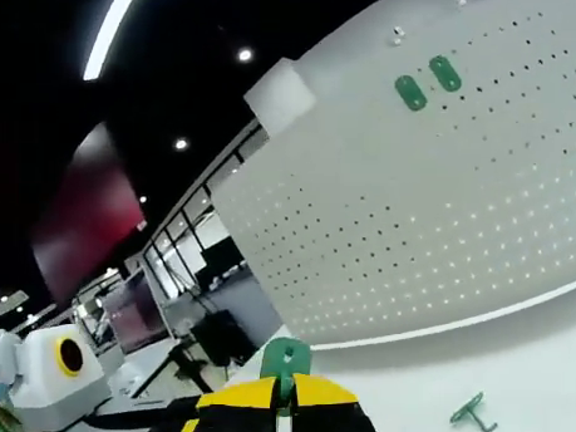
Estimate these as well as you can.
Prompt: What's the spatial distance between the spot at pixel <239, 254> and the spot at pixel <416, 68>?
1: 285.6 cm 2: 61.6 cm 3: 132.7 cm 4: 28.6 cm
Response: 1

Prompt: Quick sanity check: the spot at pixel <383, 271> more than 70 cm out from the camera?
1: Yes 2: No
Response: 2

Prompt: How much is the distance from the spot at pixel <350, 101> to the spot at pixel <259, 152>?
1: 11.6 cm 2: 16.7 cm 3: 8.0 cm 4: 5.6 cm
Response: 2

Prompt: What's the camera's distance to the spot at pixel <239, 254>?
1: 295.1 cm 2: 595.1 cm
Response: 1

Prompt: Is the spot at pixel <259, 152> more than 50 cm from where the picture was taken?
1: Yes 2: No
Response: 2

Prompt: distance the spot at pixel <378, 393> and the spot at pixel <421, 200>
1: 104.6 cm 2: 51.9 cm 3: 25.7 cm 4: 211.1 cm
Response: 3

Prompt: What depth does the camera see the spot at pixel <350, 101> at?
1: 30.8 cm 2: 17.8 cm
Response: 1

